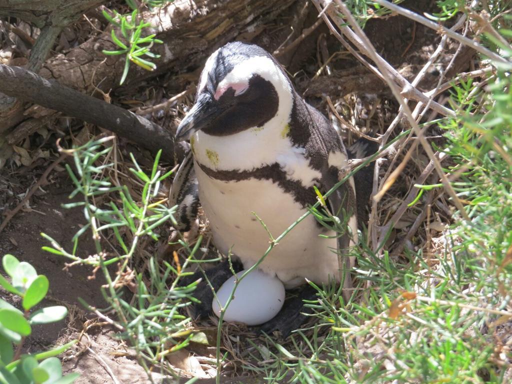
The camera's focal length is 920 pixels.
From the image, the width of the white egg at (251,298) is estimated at 56 mm.
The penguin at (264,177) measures 166 mm across.
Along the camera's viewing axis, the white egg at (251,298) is 929 mm out.
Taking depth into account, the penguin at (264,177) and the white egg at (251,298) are 141 mm apart.
